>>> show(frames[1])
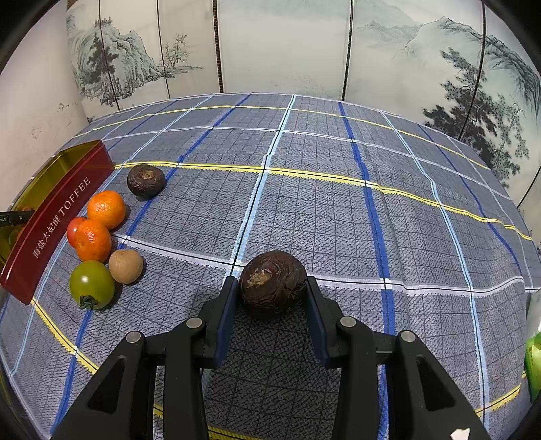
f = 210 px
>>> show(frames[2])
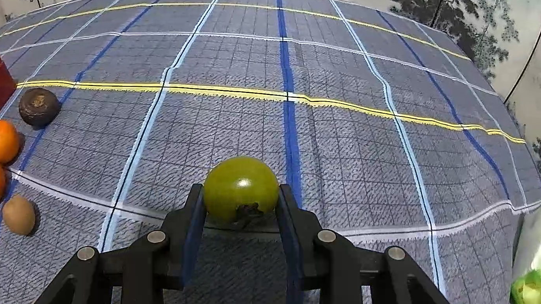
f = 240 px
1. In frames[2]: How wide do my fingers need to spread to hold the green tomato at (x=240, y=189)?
3.4 cm
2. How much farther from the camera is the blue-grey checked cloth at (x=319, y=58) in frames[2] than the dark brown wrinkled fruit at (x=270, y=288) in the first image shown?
13.5 cm
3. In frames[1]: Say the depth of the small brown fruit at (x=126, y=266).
11.7 cm
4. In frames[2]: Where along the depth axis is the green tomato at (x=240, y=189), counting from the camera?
9.9 cm
